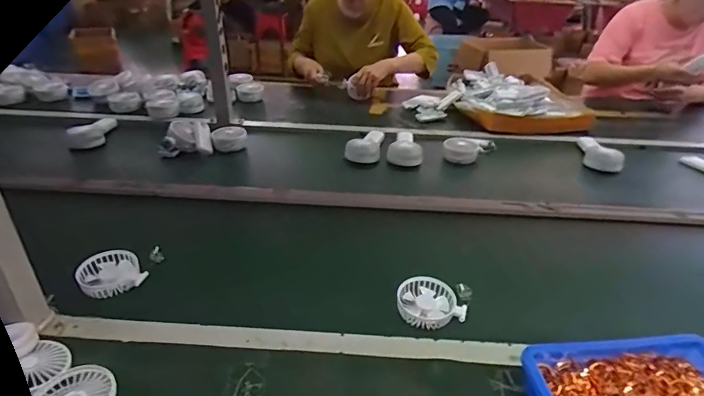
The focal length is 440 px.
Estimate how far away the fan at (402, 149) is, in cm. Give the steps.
Opposite edges: (386, 151), (422, 151)
Real size ≈ 9.4 cm
Apparent size = 422 - 386 = 36 px
Distance from the camera = focal length · real size / apparent size = 440 · 9.4 / 36 = 114.9 cm
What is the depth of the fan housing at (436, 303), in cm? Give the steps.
Opposite edges: (396, 306), (467, 306)
Real size ≈ 11.1 cm
Apparent size = 467 - 396 = 71 px
Distance from the camera = focal length · real size / apparent size = 440 · 11.1 / 71 = 68.8 cm
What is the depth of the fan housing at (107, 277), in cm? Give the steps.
Opposite edges: (79, 286), (139, 260)
Real size ≈ 10.9 cm
Apparent size = √((139 - 79)² + (286 - 260)²) = 65 px
Distance from the camera = focal length · real size / apparent size = 440 · 10.9 / 65 = 73.8 cm
